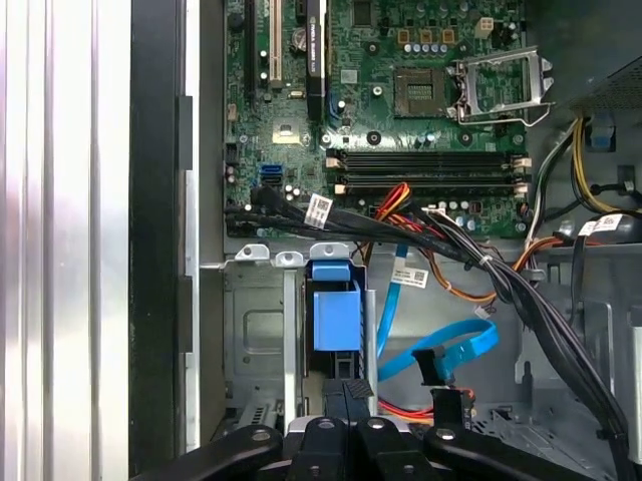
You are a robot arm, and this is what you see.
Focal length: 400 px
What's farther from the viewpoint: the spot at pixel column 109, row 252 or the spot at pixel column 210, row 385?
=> The spot at pixel column 109, row 252
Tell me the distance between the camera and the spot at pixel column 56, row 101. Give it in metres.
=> About 0.336m
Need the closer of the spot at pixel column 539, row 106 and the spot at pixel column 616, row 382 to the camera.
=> The spot at pixel column 616, row 382
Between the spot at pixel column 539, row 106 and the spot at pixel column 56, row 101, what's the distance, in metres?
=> About 0.394m
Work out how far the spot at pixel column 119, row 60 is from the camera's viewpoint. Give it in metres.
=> About 0.339m
